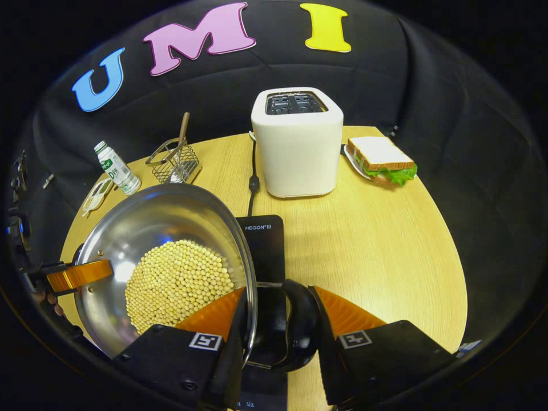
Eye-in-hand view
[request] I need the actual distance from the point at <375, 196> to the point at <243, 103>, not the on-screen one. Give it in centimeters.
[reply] Approximately 55.8 cm.
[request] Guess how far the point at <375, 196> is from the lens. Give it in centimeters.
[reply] Approximately 30.1 cm.
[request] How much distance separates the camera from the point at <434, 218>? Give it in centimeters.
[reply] Approximately 24.3 cm.
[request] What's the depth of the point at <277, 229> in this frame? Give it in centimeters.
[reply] Approximately 23.6 cm.
